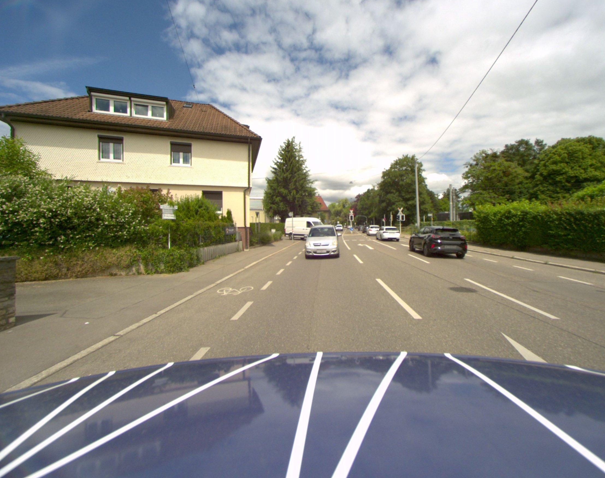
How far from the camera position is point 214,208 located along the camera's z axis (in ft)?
46.1

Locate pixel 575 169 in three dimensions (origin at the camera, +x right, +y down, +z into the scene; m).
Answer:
(46.22, -11.73, 38.11)

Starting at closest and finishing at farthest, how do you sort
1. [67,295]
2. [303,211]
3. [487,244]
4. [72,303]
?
[72,303], [67,295], [487,244], [303,211]

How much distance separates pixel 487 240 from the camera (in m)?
15.7

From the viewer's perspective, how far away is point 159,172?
1474 cm

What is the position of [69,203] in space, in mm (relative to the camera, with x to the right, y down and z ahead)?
(-6401, -991, 7360)

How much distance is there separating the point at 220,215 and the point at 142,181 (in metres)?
4.49

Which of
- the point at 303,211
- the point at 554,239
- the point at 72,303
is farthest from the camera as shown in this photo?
the point at 303,211

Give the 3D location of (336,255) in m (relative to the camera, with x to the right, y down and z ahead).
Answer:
(1.78, 0.85, 12.70)

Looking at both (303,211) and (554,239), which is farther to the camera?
(303,211)

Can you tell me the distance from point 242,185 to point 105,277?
934 cm

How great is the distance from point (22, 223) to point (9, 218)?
48 centimetres

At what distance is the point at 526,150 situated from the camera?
51.9 metres

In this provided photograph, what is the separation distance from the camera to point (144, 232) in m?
8.31

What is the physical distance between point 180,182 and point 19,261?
8.79 m

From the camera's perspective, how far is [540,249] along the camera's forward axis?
11879mm

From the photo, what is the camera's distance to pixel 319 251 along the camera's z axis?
40.2 feet

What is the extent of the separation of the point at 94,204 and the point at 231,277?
4482 mm

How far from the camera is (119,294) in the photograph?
21.9 feet

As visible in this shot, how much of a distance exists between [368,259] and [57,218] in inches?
414

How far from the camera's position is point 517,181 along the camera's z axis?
47526mm

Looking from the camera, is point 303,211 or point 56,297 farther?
point 303,211

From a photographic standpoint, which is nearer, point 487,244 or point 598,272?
point 598,272
